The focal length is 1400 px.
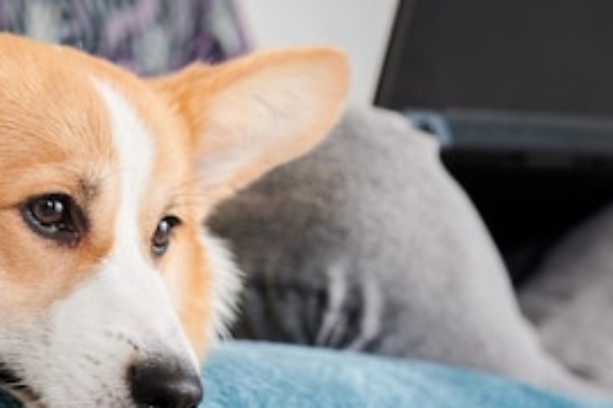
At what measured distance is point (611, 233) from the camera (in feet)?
4.47

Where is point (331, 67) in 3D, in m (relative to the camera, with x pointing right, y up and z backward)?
(0.02, 0.09, -0.93)

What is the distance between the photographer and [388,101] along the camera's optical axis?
1.13 metres

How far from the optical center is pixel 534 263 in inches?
56.8

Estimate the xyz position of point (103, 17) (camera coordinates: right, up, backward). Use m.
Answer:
(-0.24, 0.22, -1.66)

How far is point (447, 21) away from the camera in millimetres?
1122

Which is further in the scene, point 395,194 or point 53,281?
point 395,194

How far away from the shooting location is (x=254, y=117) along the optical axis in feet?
3.13

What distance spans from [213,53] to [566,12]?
0.68 metres

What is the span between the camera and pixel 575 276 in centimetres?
135

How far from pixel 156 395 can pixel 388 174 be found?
35cm

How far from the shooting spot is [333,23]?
2.64 meters

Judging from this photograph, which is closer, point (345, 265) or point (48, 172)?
point (48, 172)

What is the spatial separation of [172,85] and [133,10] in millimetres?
771

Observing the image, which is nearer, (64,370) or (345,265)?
(64,370)

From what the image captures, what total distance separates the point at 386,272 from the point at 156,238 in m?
0.18

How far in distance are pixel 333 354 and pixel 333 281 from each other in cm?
9

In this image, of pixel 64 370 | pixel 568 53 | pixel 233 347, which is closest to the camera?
pixel 64 370

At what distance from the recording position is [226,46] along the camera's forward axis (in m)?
1.84

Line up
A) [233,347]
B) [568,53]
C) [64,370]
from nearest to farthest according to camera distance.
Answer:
[64,370] → [233,347] → [568,53]

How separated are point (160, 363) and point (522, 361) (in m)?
0.49

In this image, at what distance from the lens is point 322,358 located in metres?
0.86

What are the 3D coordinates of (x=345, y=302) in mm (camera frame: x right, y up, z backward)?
(27, -69, -990)
